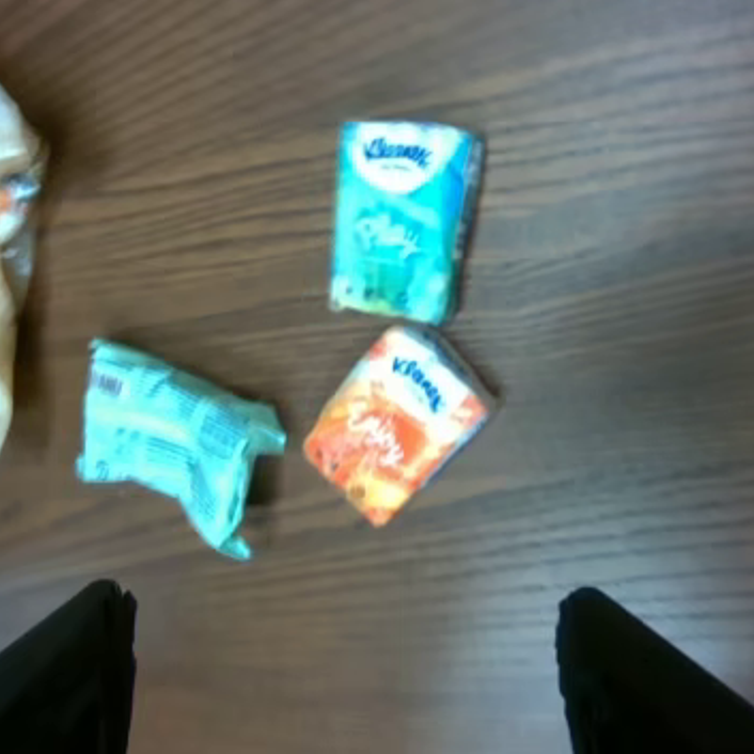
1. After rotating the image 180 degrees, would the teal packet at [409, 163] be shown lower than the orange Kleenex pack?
yes
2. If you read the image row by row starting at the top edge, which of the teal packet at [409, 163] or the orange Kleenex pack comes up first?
the teal packet
